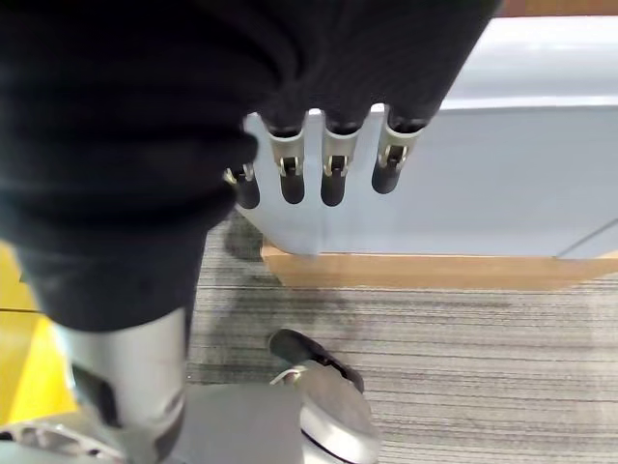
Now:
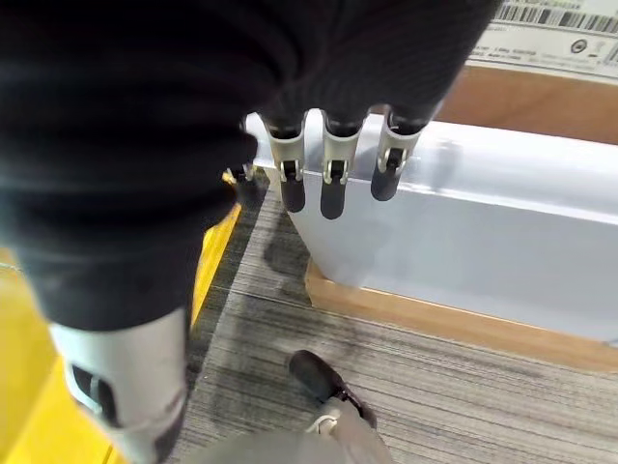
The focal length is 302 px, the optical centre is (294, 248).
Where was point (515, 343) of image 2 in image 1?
[477, 278]
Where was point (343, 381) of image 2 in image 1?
[324, 349]
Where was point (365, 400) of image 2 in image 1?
[348, 363]
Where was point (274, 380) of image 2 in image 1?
[258, 365]
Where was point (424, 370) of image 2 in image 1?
[399, 323]
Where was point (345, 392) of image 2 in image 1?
[328, 360]
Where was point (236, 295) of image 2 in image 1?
[204, 290]
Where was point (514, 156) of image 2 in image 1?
hidden
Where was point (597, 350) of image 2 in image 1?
[553, 268]
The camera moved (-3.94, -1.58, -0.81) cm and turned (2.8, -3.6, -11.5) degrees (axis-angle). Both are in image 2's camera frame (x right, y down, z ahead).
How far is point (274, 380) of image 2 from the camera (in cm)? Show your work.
Same point in image 1: (258, 365)
Lens distortion: small
Without the rotation = (258, 365) rotated by (-2.8, 3.6, 11.5) degrees = (252, 373)
Shift in x = 252 − 274 = -22 px
Pixels from centre = 252 − 294 = -42 px
Depth = (focal length × move right − pixels from centre × move ahead) ÷ shift = (302 × (-3.94) − (-42) × (-0.81)) ÷ (-22) = (-1189.88 − 34.02) ÷ (-22) = -1223.9 ÷ (-22) = 55.6 cm
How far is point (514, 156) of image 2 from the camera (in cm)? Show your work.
Same point in image 1: hidden, so can't triangulate
Estimated depth ≈ 17.3 cm
